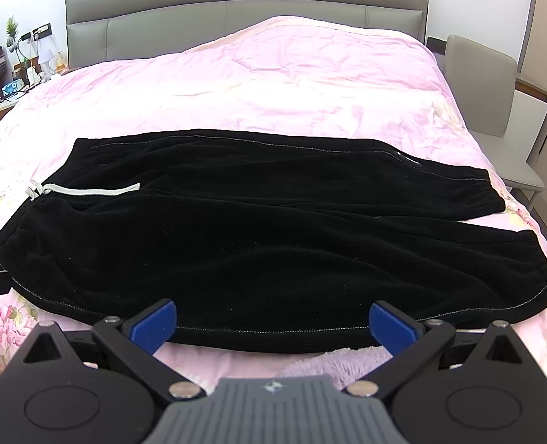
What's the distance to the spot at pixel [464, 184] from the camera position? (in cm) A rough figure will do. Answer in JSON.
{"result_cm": 52}
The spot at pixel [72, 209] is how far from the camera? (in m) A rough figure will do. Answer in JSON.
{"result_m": 0.43}
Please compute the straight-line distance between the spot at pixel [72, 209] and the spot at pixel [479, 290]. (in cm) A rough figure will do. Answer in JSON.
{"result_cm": 66}
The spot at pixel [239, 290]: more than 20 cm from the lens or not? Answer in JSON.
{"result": true}
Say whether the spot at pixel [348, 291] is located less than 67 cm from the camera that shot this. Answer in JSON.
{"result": true}
